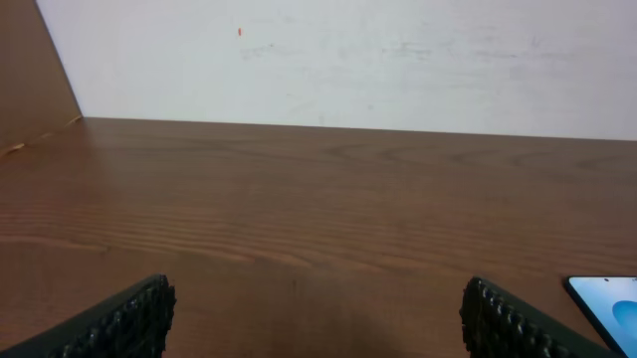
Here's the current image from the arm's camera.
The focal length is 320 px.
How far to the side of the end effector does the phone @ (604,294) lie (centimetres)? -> right: 25.1 centimetres
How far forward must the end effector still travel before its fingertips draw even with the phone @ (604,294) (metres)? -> 0.139 metres
